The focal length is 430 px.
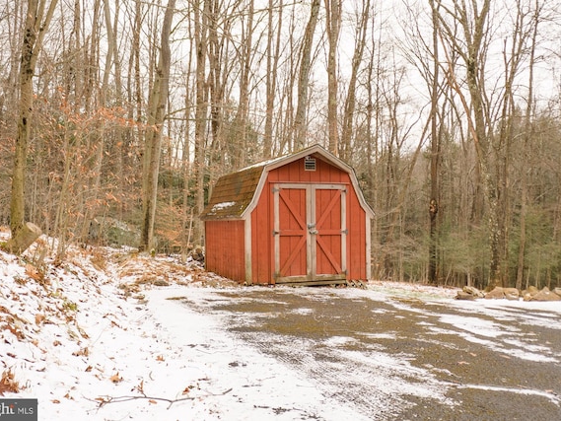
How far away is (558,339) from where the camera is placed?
5165 mm

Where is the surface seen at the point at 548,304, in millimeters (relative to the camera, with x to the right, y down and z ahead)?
(4878, 1703, 7813)

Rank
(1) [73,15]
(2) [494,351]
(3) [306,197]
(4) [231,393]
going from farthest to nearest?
(1) [73,15] → (3) [306,197] → (2) [494,351] → (4) [231,393]

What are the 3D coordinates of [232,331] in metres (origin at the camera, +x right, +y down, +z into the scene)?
(-0.58, 1.46, 5.21)

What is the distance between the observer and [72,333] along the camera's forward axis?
4.40 m

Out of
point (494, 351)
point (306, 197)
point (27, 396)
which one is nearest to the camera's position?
point (27, 396)

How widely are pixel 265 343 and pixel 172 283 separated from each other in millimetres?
5422

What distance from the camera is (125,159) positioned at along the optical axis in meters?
22.0

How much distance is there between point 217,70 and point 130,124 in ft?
35.6

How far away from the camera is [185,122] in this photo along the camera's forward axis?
70.6ft

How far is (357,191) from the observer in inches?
413

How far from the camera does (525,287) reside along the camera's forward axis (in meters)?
25.9

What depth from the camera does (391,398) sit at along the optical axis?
3.22m

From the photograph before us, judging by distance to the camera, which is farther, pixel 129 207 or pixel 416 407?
pixel 129 207

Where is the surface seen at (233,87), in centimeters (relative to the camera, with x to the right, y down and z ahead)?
(-239, -624, 2190)

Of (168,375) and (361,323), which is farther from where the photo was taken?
(361,323)

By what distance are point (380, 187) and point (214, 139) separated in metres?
12.2

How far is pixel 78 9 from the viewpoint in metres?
16.2

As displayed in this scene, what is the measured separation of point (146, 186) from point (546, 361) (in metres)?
11.8

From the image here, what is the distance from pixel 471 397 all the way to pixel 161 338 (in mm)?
3229

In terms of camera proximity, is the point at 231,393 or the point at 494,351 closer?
the point at 231,393

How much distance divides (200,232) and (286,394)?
46.0 feet

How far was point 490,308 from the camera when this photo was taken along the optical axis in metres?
7.49
